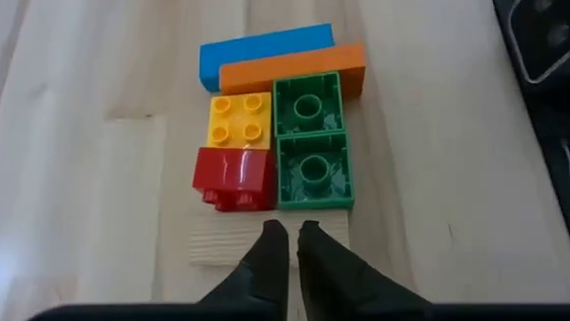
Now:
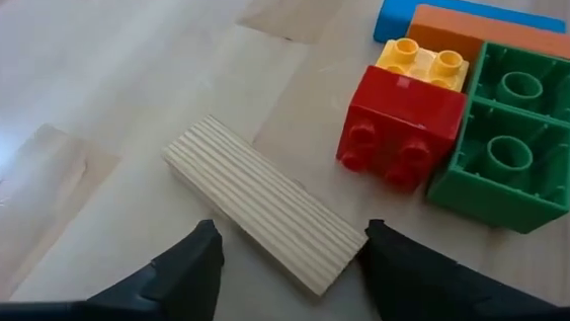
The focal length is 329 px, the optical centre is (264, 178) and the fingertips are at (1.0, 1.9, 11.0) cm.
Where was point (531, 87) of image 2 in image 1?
[315, 105]
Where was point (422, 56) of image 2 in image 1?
[235, 104]
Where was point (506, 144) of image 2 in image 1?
[310, 161]
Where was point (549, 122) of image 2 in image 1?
[330, 134]
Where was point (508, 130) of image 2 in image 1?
[312, 146]
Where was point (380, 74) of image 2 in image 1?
[204, 154]
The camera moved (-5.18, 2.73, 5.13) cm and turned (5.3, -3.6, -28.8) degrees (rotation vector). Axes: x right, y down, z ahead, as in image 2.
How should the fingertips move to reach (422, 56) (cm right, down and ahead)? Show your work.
In image 1: (235, 104)
Lens distortion: small
Corrected for the turn = (235, 104) rotated by (-5.3, 3.6, 28.8) degrees = (286, 135)
Parallax in x = 286 - 422 = -136 px
Pixels from centre = 286 - 264 = 22 px
Depth = (focal length · move right - pixels from centre · move ahead) / parallax = (329 · (-5.18) - 22 · 5.13) / (-136) = (-1704.22 - 112.86) / (-136) = -1817.08 / (-136) = 13.4 cm
Right of the camera = (x - centre x) · depth / focal length = (422 - 264) · 13.4 / 329 = 6.4 cm
Down from the camera = (y - centre y) · depth / focal length = (56 - 178) · 13.4 / 329 = -5.0 cm
Offset = (right, down, depth) - fingertips = (6.4, -5.0, 13.4) - (1.0, 1.9, 11.0) = (5.4, -6.9, 2.4) cm
If I closed now, would that point be between the fingertips? no
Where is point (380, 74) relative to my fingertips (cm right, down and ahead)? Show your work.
In image 1: (204, 154)
Lens distortion: small
Corrected for the turn = (204, 154) rotated by (-5.3, 3.6, 28.8) degrees = (236, 163)
Parallax in x = 236 - 380 = -144 px
Pixels from centre = 236 - 264 = -28 px
Depth = (focal length · move right - pixels from centre · move ahead) / parallax = (329 · (-5.18) - (-28) · 5.13) / (-144) = (-1704.22 - (-143.64)) / (-144) = -1560.58 / (-144) = 10.8 cm
Right of the camera = (x - centre x) · depth / focal length = (380 - 264) · 10.8 / 329 = 3.8 cm
Down from the camera = (y - centre y) · depth / focal length = (74 - 178) · 10.8 / 329 = -3.4 cm
Offset = (right, down, depth) - fingertips = (3.8, -3.4, 10.8) - (1.0, 1.9, 11.0) = (2.8, -5.3, -0.2) cm
If I closed now, would that point be between the fingertips? no
